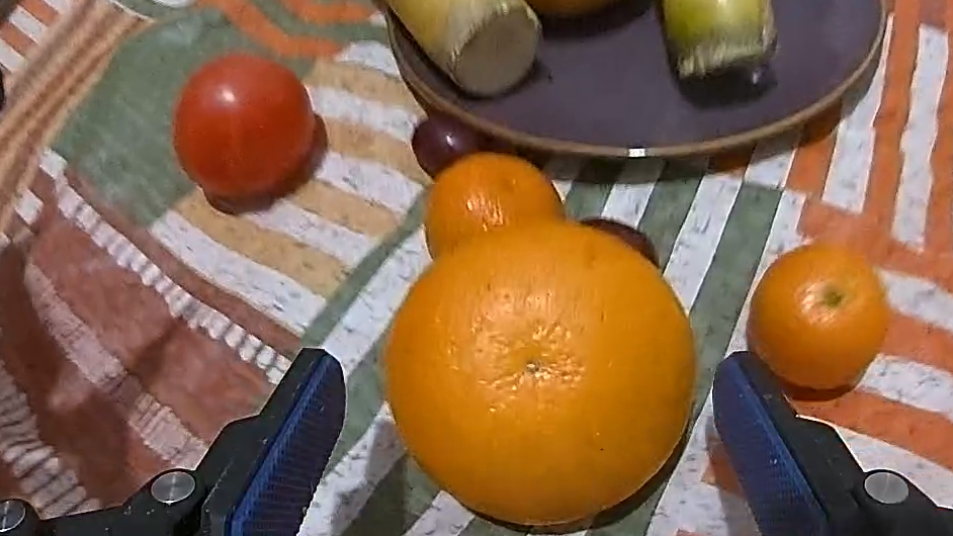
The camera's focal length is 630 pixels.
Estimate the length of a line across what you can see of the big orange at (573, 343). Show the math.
Physical span ≈ 6.0 cm
Edges: (402, 440), (672, 289)
Span in pixels = √((672 - 402)² + (440 - 289)²) = 309 px
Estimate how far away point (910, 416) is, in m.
0.131
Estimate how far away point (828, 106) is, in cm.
17.3
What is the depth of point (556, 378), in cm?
10.6
